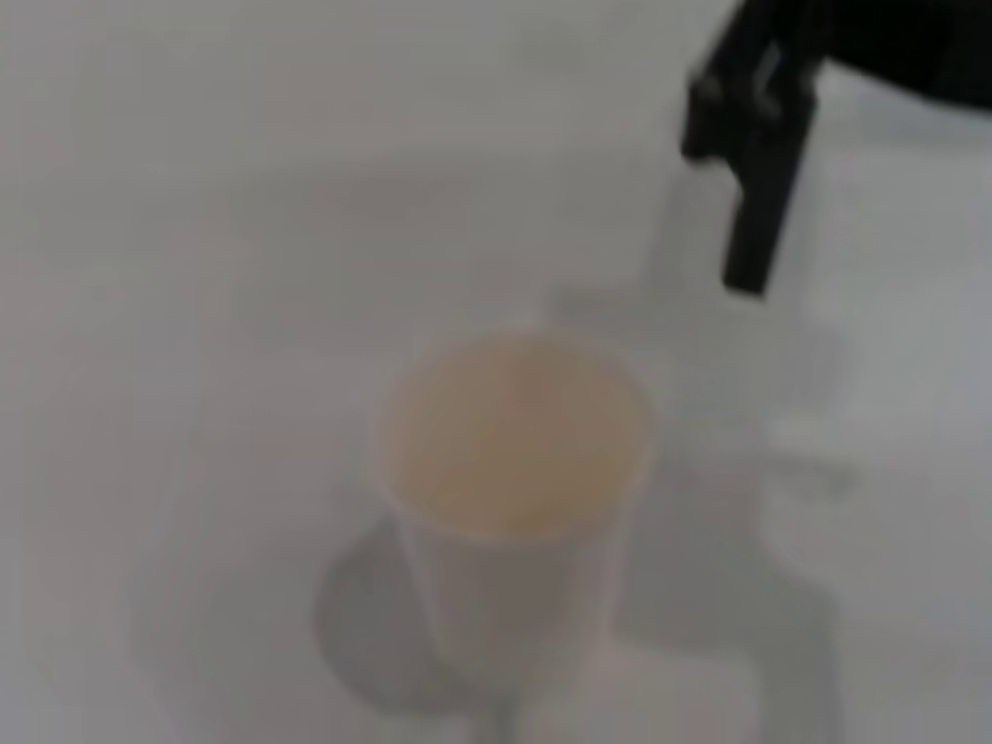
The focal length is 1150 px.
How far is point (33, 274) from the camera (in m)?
0.490
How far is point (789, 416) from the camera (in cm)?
40.0
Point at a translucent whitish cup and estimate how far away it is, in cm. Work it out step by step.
Position in the image: (516, 450)
Endpoints: (460, 673), (542, 337)
Apparent size = sqrt((542 - 460)^2 + (673 - 337)^2) = 346 px
True size ≈ 9.6 cm
Distance = focal length * true size / apparent size = 1150 * 9.6 / 346 = 31.9 cm
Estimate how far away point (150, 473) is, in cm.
39.4
